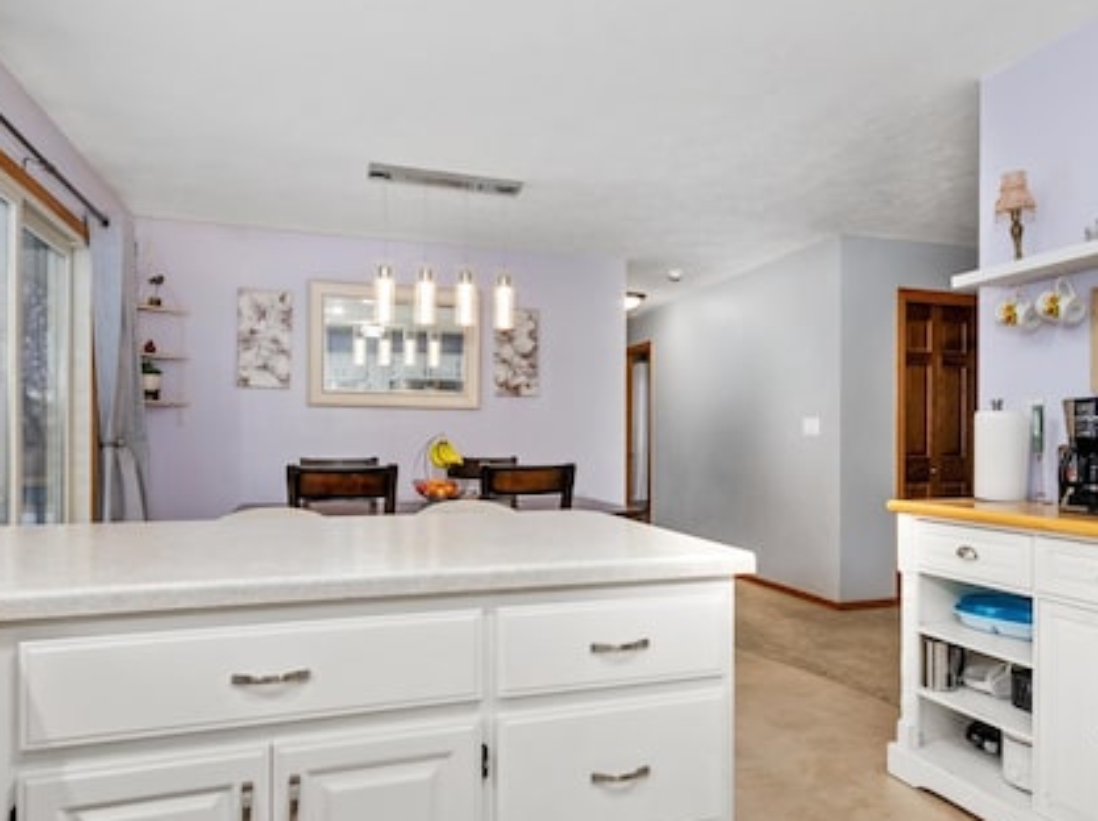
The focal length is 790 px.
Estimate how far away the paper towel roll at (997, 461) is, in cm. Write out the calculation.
Edge pixels: (1001, 409), (1001, 502)
Real size ~ 30.9 cm
Apparent size = 502 - 409 = 93 px
Depth = focal length * real size / apparent size = 790 * 30.9 / 93 = 262.5 cm
